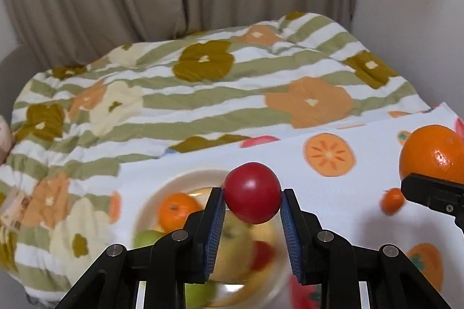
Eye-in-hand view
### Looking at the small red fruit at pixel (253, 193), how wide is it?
1.2 in

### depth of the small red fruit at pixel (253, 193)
4.2 in

